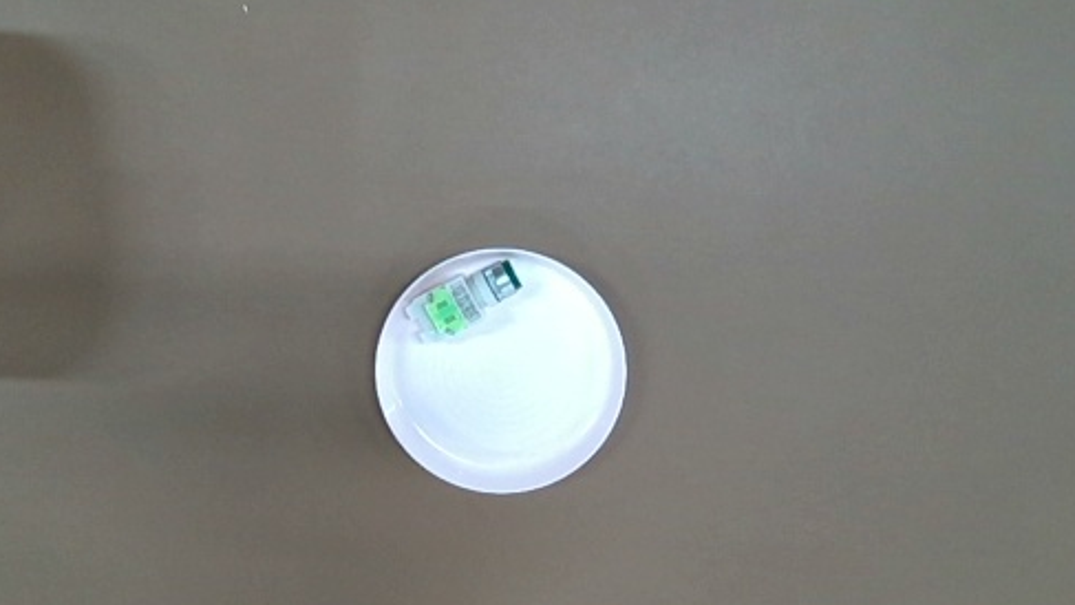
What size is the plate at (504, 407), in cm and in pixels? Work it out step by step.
Actual size ~ 18.4 cm
Edges: (376, 370), (625, 370)
Apparent size = 625 - 376 = 249 px
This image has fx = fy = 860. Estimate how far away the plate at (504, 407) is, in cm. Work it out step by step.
Distance = focal length * actual size / apparent size = 860 * 18.4 / 249 = 63.6 cm
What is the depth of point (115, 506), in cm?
68.2
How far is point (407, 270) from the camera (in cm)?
63.7
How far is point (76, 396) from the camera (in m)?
0.667
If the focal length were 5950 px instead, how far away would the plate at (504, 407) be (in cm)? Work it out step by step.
Distance = focal length * actual size / apparent size = 5950 * 18.4 / 249 = 439.7 cm
